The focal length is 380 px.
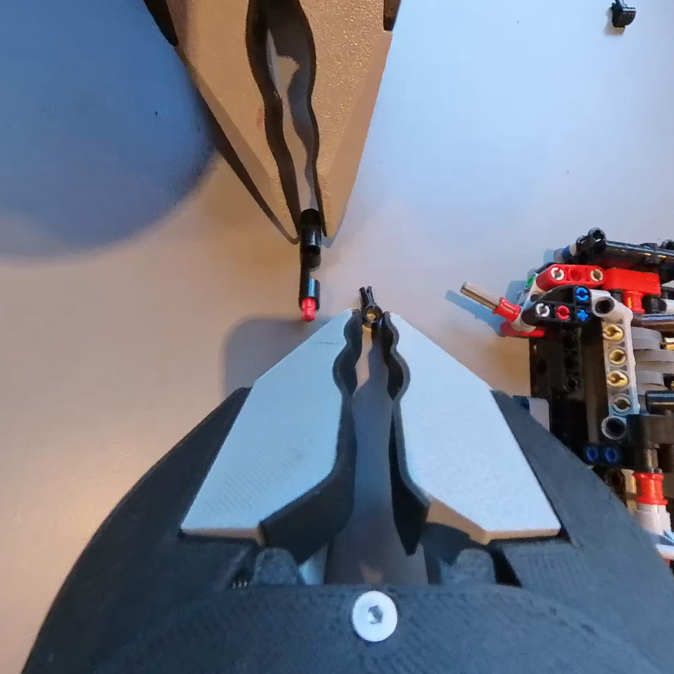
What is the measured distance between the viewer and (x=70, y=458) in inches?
5.35

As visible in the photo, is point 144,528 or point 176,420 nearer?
point 144,528

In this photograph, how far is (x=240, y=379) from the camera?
14.6 centimetres

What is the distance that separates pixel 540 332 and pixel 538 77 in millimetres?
139

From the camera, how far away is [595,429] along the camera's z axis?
133 millimetres

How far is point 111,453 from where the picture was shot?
13.7 cm

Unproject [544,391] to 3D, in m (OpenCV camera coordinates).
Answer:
(0.083, 0.022, 0.142)

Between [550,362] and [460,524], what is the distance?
10.1cm

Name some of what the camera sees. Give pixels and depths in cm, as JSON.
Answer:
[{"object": "assembly", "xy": [310, 272], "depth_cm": 15.0}, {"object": "small black connector pin", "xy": [369, 299], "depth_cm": 15.2}]

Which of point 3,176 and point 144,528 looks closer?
point 144,528

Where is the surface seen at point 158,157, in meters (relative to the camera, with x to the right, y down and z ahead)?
(-0.070, -0.072, 0.166)

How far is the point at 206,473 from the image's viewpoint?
0.075m

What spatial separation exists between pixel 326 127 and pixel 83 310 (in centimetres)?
10.7

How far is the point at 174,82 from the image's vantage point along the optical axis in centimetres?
17.4

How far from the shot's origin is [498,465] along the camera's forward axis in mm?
72

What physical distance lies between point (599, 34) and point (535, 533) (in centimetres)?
26.6

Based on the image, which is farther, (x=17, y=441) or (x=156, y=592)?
(x=17, y=441)

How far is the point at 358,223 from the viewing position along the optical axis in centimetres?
16.5
